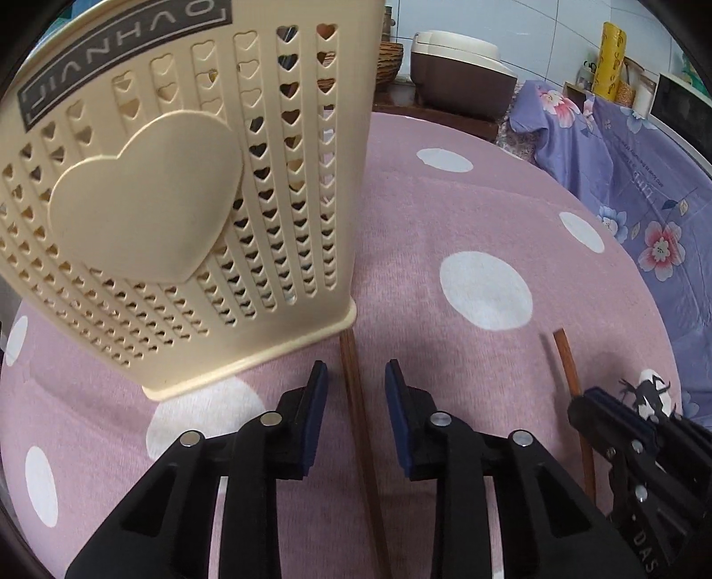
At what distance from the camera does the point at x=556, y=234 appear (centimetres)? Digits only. 20.9
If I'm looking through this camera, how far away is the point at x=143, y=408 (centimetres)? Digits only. 10.8
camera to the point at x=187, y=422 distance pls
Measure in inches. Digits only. 4.2
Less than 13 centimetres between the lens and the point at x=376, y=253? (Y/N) N.
